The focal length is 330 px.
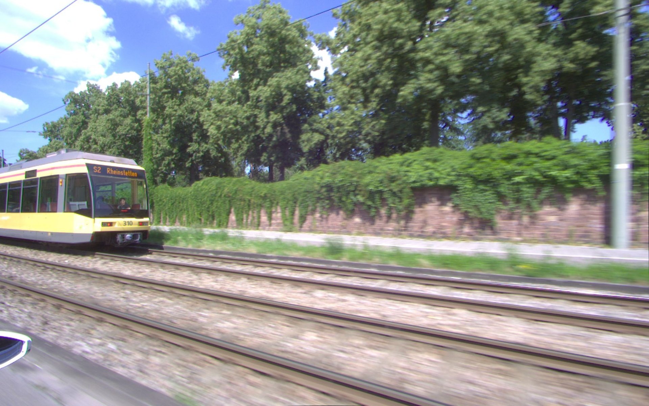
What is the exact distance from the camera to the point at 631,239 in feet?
32.7

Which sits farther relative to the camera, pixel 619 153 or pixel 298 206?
pixel 298 206

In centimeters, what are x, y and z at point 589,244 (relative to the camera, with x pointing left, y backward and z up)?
(-828, -1041, -107)

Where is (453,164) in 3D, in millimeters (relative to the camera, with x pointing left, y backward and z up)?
(-4752, -12228, 1594)

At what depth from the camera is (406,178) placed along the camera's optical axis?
13.2m

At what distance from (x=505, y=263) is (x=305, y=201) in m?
10.8

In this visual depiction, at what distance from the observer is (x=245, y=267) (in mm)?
8905

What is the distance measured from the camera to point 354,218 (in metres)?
15.2

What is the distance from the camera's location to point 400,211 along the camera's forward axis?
13652mm

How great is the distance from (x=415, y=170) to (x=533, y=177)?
3.93 m

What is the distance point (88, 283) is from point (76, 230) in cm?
479

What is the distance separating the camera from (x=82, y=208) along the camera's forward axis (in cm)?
1108

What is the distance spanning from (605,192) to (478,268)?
636cm

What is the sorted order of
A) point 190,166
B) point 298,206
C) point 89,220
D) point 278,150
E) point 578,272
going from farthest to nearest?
1. point 190,166
2. point 278,150
3. point 298,206
4. point 89,220
5. point 578,272

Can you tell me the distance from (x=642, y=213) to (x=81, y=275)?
15351mm

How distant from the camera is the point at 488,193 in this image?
38.5 feet

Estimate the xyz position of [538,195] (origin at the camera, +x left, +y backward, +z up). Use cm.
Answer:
(-721, -1117, 45)

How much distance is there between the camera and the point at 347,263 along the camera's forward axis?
859 cm

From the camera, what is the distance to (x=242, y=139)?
2793 centimetres

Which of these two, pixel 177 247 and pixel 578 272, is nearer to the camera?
pixel 578 272

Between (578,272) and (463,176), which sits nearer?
(578,272)

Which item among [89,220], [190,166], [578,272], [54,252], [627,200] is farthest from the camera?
[190,166]

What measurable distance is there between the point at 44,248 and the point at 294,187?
1058cm
